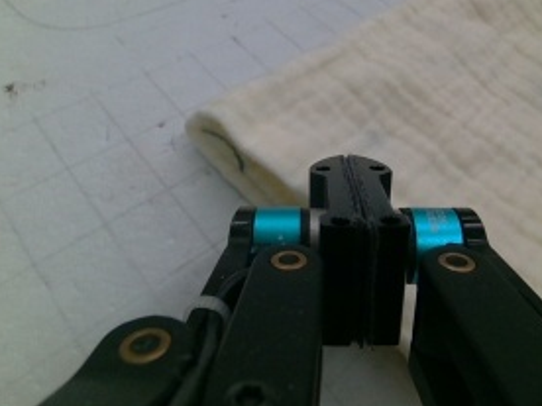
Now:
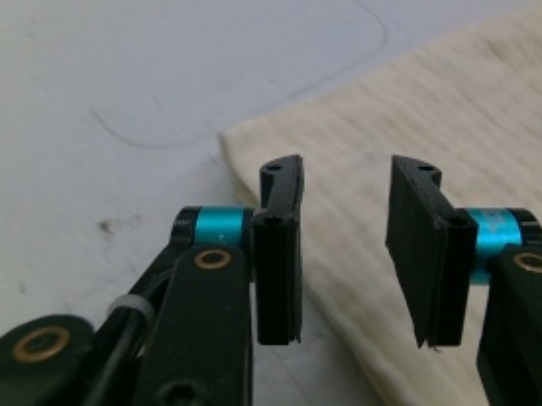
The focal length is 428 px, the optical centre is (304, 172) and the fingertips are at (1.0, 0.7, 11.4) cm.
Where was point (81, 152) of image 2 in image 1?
out of view
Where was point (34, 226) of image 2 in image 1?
out of view
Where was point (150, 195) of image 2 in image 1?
[57, 65]
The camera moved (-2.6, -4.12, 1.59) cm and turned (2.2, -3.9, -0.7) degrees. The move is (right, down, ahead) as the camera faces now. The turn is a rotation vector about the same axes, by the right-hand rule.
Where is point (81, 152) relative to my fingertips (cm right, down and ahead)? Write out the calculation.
Same point in image 1: out of view, so can't triangulate
Depth by eye ≈ 15.2 cm
Right of the camera = (x - centre x) × depth / focal length = (81 - 304) × 15.2 / 428 = -7.9 cm
Down from the camera = (y - centre y) × depth / focal length = (152 - 172) × 15.2 / 428 = -0.7 cm
Offset = (right, down, depth) - fingertips = (-7.9, -0.7, 15.2) - (1.0, 0.7, 11.4) = (-8.9, -1.4, 3.8) cm
Is that point where the fingertips would close? no
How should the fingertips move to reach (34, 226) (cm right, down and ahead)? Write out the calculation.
Same point in image 1: out of view, so can't triangulate
Depth by eye ≈ 13.3 cm
Right of the camera = (x - centre x) × depth / focal length = (34 - 304) × 13.3 / 428 = -8.4 cm
Down from the camera = (y - centre y) × depth / focal length = (226 - 172) × 13.3 / 428 = 1.7 cm
Offset = (right, down, depth) - fingertips = (-8.4, 1.7, 13.3) - (1.0, 0.7, 11.4) = (-9.4, 1.0, 1.9) cm
Is that point where the fingertips would close? no
